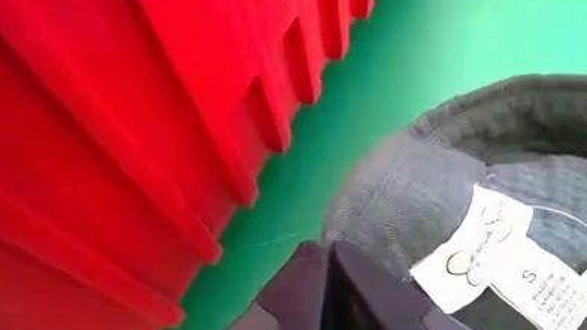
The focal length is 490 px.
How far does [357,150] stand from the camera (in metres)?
0.27

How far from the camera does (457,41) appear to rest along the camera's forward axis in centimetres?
29.7

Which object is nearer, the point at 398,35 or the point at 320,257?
the point at 320,257

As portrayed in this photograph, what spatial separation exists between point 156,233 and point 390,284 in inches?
3.58

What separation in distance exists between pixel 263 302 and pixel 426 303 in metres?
0.03

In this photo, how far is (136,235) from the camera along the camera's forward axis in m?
0.14

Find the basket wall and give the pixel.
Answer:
[9,102]

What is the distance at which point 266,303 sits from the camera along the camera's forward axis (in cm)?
7.3

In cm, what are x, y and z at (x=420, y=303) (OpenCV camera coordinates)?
(1.9, 2.1, 7.3)

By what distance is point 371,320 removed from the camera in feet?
0.23

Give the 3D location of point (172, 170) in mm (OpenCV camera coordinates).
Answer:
(-37, 2, 144)

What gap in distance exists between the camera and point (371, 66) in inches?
11.66

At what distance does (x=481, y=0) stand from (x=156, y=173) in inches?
10.10

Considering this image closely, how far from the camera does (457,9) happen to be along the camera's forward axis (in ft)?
1.01

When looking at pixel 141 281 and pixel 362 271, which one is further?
pixel 141 281

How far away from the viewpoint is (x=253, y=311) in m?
0.07
